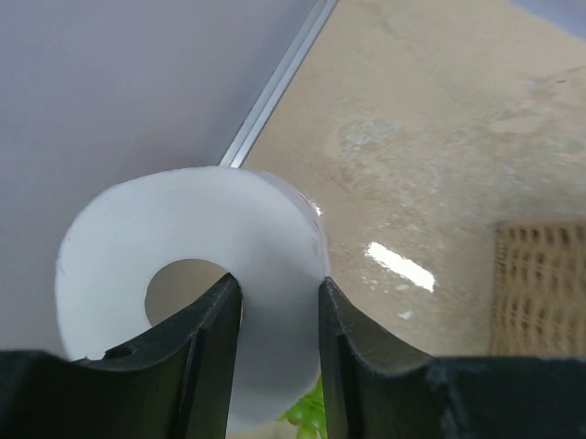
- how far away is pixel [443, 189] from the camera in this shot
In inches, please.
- I'd estimate 13.8 inches.
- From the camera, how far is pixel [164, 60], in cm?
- It's about 23.1 centimeters away.
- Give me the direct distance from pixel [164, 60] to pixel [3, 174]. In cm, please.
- Roughly 11.6 centimeters.
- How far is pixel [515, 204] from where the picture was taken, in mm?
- 345 millimeters, roughly.
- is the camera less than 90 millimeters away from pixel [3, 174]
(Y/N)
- N.
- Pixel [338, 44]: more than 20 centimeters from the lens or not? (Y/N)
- Y.
